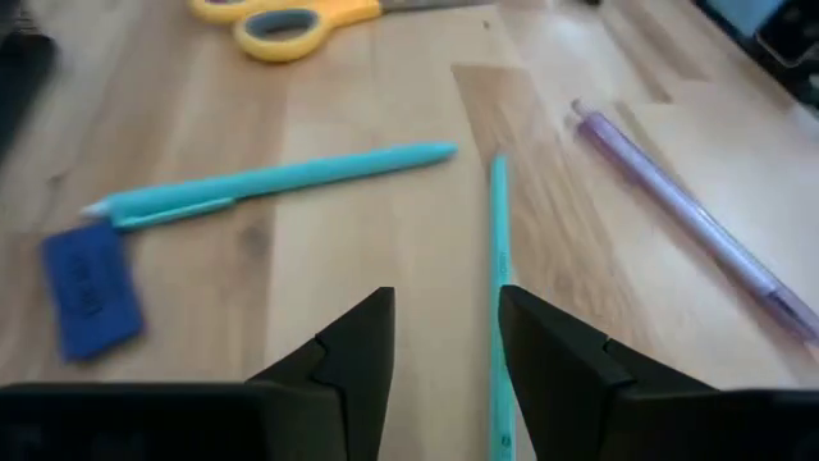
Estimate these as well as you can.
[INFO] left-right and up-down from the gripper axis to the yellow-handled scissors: Left 9.1 cm, up 8.9 cm
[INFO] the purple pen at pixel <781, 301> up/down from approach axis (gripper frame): Down 2.3 cm
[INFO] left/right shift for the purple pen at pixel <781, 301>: Right 13.2 cm
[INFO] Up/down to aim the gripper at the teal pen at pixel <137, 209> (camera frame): Up
